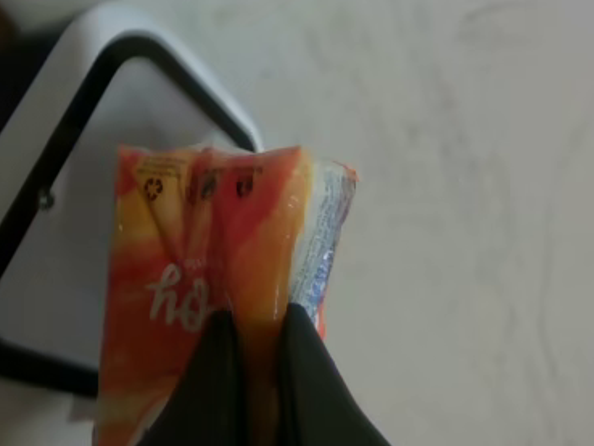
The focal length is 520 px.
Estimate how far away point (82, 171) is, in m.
0.120
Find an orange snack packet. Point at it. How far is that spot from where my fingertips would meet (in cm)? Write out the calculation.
Where the fingertips would meet: at (246, 352), depth: about 9.5 cm
Orange snack packet: at (229, 218), depth: about 9.3 cm
Forward = object depth - fingertip depth = 9.3 - 9.5 = -0.2 cm
Right of the fingertips: about -0.3 cm
Down from the fingertips: about -2.5 cm
Straight-line distance = sqrt(forward^2 + right^2 + down^2) = sqrt((-0.2)^2 + (-0.3)^2 + (-2.5)^2) = 2.5 cm
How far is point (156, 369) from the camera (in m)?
0.100
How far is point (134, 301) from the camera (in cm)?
10.2
